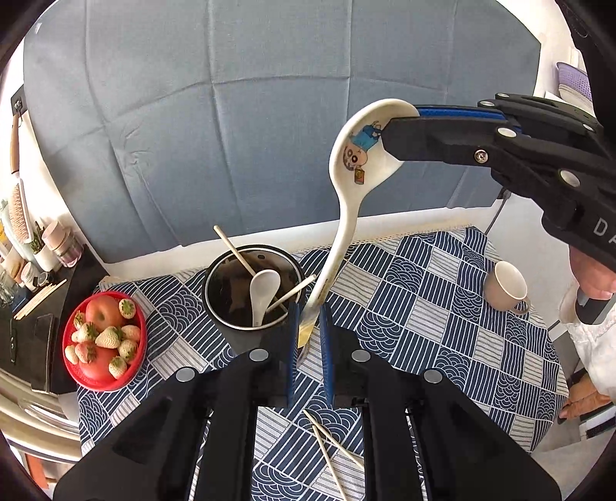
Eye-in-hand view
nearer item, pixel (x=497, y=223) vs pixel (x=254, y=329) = Pixel (x=254, y=329).
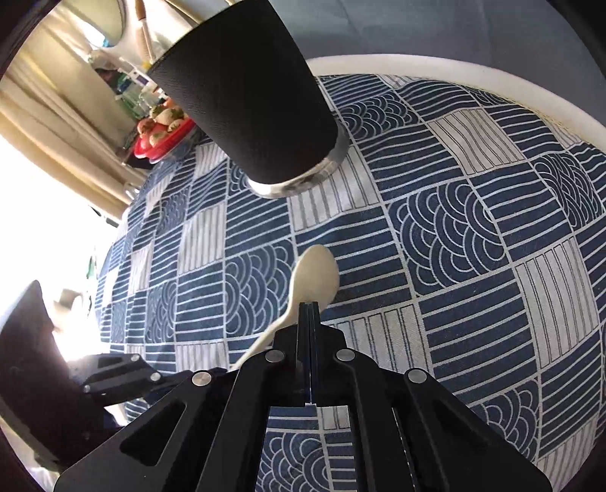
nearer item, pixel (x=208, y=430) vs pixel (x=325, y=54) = Pixel (x=208, y=430).
